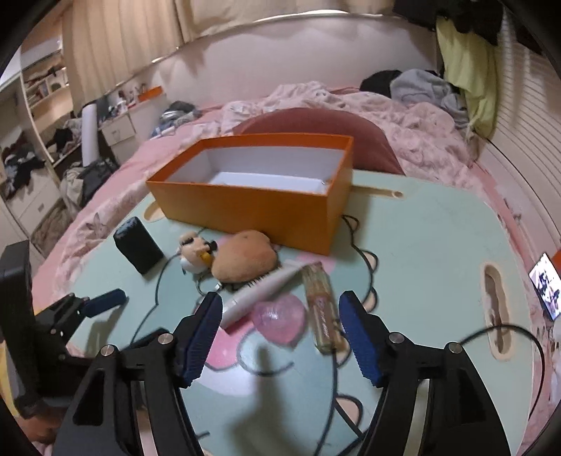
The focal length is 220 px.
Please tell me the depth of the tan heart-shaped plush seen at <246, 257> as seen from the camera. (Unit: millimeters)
170mm.
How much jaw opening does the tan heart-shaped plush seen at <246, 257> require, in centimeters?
5.6cm.
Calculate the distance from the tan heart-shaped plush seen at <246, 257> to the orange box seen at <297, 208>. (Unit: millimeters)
56mm.
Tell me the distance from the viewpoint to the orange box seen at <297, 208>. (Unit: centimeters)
16.6cm.
